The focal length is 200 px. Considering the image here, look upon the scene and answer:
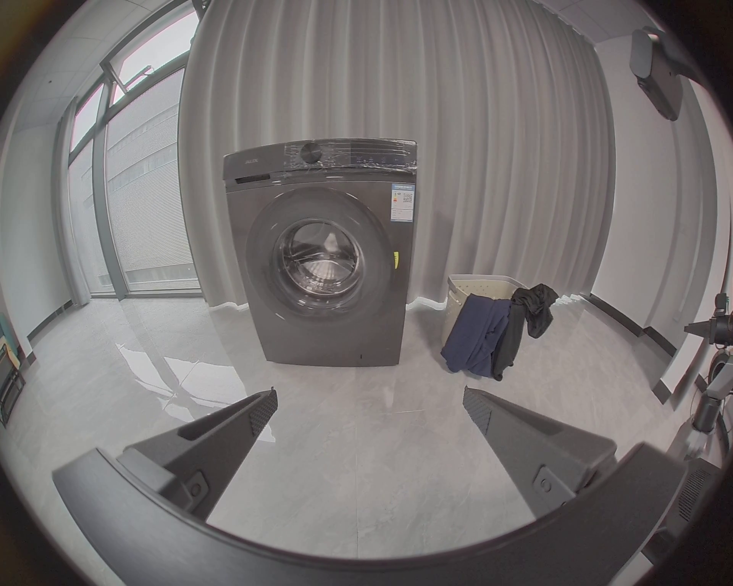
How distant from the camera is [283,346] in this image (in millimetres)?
778

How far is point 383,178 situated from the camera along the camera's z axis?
1.679ft

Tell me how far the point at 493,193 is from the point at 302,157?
113.3cm

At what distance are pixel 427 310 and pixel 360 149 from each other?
3.428 feet

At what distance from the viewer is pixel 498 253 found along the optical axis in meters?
1.19

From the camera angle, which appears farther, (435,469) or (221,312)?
(221,312)

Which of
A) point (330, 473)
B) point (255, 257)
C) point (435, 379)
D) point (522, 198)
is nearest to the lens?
point (330, 473)

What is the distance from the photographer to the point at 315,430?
0.57 m

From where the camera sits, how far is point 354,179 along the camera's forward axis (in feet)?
1.68

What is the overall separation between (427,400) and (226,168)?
105.4 centimetres

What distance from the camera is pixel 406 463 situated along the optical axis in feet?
1.55

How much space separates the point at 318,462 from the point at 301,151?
2.953ft

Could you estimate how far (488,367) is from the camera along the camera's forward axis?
693mm

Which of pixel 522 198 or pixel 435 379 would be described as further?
pixel 522 198

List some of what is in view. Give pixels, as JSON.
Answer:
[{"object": "tall window", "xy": [145, 191]}]

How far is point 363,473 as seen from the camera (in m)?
0.45

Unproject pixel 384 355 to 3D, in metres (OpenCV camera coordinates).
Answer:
(0.076, 0.260, 0.801)

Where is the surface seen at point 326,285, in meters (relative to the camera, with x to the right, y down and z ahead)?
(-0.135, -0.026, 0.677)
